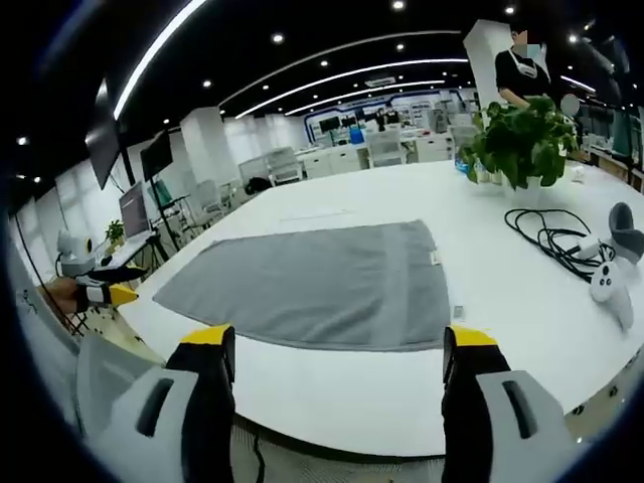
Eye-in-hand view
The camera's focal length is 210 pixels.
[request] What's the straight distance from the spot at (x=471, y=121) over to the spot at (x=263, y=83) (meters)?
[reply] Approximately 4.42m
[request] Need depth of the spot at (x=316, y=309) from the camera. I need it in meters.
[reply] Approximately 0.32m
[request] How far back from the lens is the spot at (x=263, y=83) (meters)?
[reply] Approximately 3.89m
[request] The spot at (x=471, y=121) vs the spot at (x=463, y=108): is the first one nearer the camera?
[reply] Yes
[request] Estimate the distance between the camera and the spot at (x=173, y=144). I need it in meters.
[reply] Approximately 3.78m
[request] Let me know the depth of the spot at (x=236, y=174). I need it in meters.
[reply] Approximately 4.38m
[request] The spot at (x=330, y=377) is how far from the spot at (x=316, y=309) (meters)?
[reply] Approximately 0.12m
